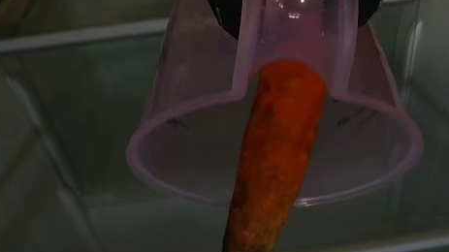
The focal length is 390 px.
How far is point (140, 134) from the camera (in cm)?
11.5
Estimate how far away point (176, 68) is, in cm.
10.6
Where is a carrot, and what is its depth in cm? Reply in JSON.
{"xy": [283, 121], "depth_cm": 9.1}
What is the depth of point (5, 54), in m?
0.379
